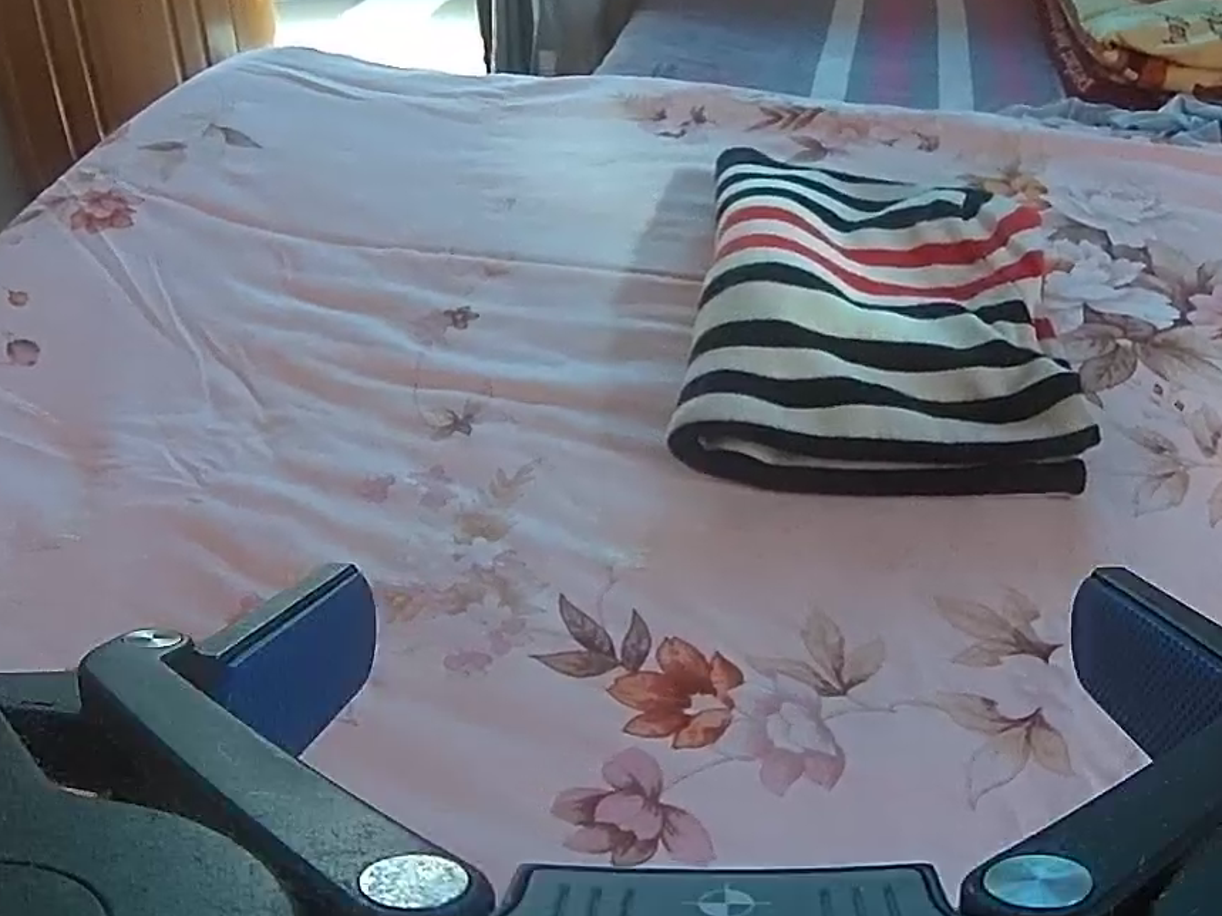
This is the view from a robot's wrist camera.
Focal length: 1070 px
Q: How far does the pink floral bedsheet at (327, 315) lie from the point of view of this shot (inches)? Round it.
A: 26 in.
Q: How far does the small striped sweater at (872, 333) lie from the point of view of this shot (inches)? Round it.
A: 23 in.
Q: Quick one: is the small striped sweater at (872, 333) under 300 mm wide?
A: Yep.
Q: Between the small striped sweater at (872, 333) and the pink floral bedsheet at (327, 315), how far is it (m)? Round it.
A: 0.35 m.
